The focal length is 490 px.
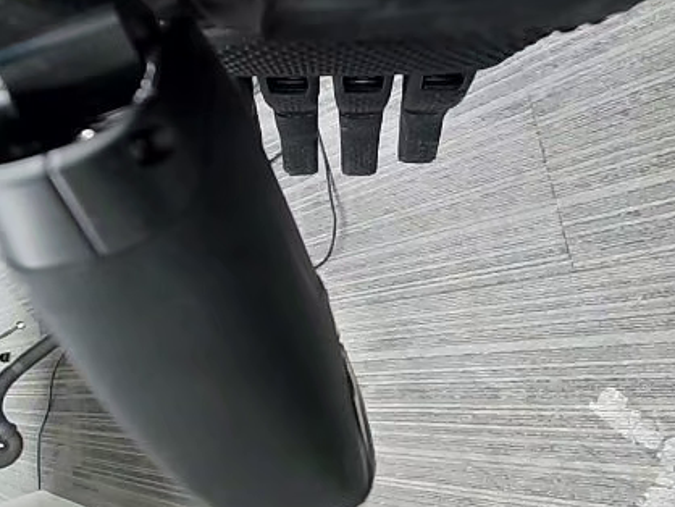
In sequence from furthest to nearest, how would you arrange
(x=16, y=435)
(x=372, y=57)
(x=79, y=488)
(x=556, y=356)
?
1. (x=79, y=488)
2. (x=16, y=435)
3. (x=556, y=356)
4. (x=372, y=57)

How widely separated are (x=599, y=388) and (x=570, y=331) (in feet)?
0.228

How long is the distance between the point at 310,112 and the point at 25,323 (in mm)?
2079

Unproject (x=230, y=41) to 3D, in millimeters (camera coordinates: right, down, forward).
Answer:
(-16, -32, 71)

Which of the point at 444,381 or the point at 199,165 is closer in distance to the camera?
the point at 199,165

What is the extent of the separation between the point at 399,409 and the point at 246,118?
2.558ft

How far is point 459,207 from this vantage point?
2.279 feet

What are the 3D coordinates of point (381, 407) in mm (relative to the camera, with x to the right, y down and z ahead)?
(69, 246, 811)

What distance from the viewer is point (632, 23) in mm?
544

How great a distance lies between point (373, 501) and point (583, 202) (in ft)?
1.877

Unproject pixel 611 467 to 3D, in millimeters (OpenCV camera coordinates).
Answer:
(319, 248, 601)

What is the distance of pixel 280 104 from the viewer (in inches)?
4.87

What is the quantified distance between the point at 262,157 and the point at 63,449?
6.124 ft

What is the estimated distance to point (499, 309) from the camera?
0.670 metres

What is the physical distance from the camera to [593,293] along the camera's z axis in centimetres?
59.4

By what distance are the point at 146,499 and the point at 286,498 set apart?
143.8 centimetres

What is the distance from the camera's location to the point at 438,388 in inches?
29.13

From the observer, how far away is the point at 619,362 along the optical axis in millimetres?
586

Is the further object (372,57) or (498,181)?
(498,181)

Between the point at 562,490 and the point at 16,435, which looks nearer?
the point at 562,490

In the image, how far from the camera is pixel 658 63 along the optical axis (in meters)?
0.531

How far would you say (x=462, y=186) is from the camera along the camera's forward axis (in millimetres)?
690

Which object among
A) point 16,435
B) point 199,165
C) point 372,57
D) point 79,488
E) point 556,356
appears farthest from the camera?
point 79,488
